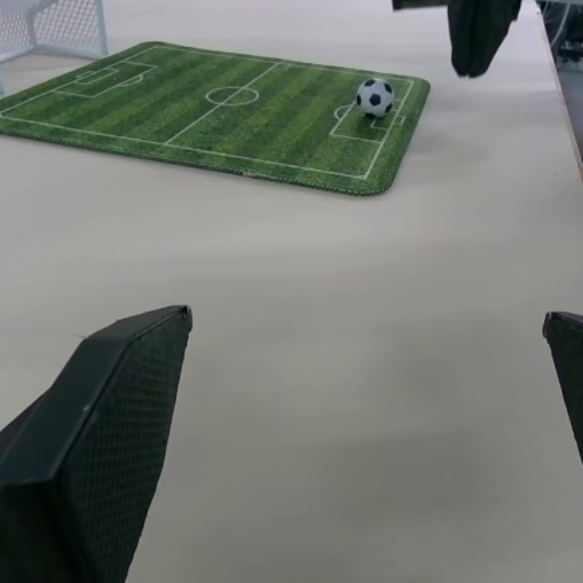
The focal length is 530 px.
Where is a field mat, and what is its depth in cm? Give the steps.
Location: (197, 107)
Endpoints: (29, 87), (411, 139)
Apparent size = √((411 − 29)² + (139 − 87)²) = 386 px
Actual size ≈ 22.1 cm
Distance = focal length × actual size ÷ apparent size = 530 × 22.1 ÷ 386 = 30.3 cm
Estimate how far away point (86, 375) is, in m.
0.068
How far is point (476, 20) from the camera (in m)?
0.269
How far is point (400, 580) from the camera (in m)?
0.104
